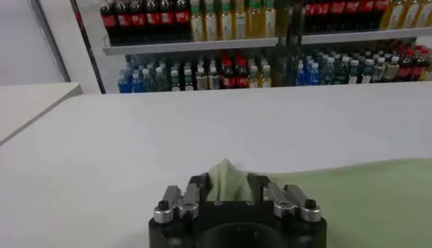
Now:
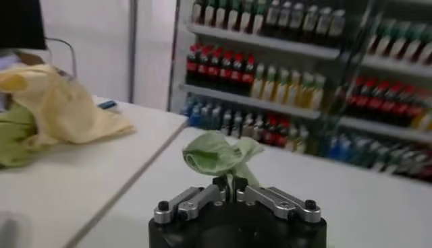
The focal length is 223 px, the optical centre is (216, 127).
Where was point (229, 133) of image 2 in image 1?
[182, 91]
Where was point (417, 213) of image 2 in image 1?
[420, 130]
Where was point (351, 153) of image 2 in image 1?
[321, 76]
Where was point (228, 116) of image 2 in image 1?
[175, 71]
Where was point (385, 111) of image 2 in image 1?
[351, 12]
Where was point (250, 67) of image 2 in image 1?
[181, 1]
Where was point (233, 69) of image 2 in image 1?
[162, 10]
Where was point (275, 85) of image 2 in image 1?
[217, 17]
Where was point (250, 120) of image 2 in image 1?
[202, 69]
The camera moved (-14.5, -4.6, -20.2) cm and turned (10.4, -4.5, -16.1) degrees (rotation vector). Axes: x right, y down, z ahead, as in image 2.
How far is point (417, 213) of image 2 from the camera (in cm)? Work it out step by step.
In image 1: (420, 130)
Lens distortion: small
Without the rotation = (420, 130) rotated by (-10.4, 4.5, 16.1) degrees = (449, 240)
Parallax in x = 449 - 417 = 32 px
Pixels from centre = 449 - 216 = 233 px
Depth = (focal length × move right - pixels from centre × move ahead) / parallax = (223 × (-14.5) - 233 × (-20.2)) / 32 = (-3233.5 - (-4706.6)) / 32 = 1473.1 / 32 = 46.0 cm
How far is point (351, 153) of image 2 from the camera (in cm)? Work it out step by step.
In image 1: (321, 76)
Lens distortion: small
Without the rotation = (321, 76) rotated by (-10.4, 4.5, 16.1) degrees = (346, 150)
Parallax in x = 346 - 351 = -5 px, too small to triangulate
Depth ≈ 139.6 cm
